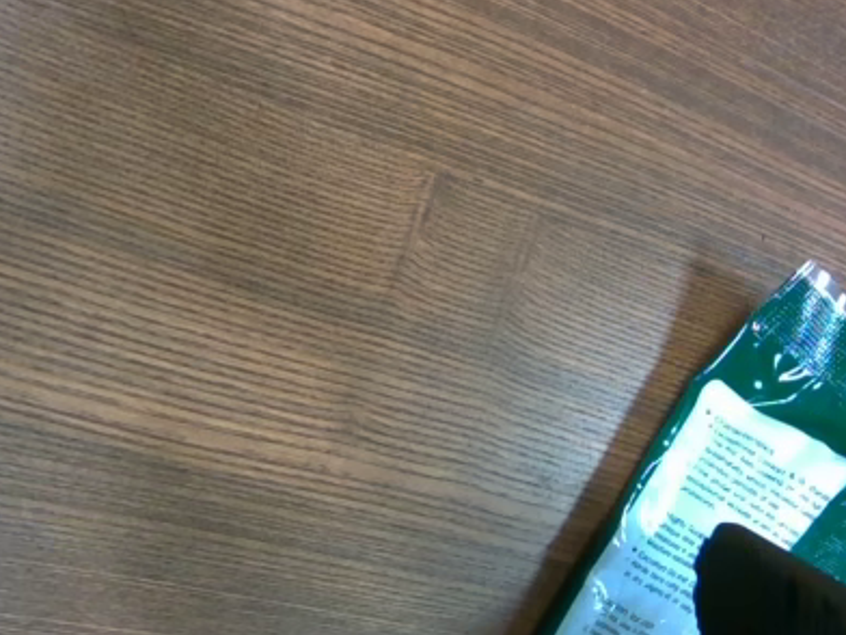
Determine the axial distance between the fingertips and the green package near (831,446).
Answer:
About 5 inches.
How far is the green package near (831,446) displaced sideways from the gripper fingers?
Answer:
Roughly 7 inches to the right for the green package near (831,446).
